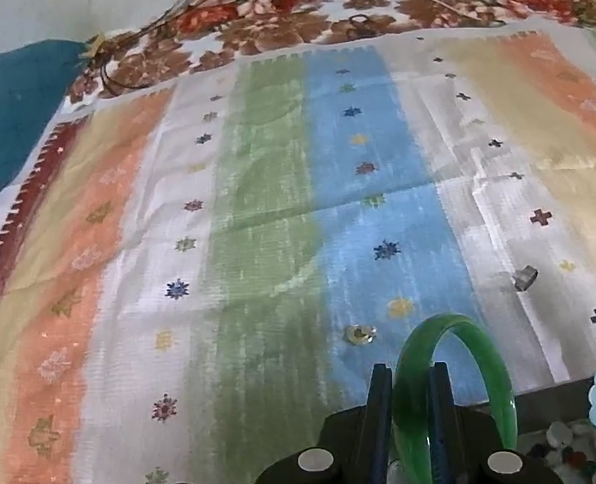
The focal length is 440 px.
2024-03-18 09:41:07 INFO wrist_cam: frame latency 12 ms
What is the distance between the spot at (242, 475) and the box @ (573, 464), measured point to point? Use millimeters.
Roughly 205 mm.
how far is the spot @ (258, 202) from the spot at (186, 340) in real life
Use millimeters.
Roughly 165 mm.
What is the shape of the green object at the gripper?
It is a rounded loop, resembling a ring or bangle.
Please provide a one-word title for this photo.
Stripes
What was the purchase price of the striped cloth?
The photo cannot show that.
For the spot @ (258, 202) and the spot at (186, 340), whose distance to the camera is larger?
The spot @ (258, 202).
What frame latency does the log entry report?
12 ms
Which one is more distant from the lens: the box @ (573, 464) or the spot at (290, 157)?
The spot at (290, 157).
